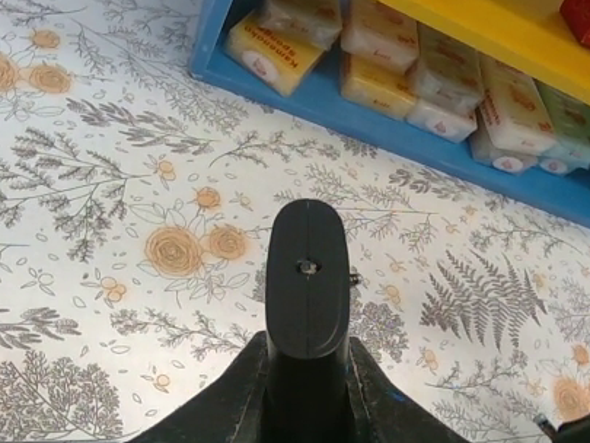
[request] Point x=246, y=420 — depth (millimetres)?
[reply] 85 mm from the camera.
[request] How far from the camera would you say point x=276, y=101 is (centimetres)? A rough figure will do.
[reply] Roughly 51 cm.
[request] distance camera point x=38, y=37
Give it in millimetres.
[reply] Around 450 mm.
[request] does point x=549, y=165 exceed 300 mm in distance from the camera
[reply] yes
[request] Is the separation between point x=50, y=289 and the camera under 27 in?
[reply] yes
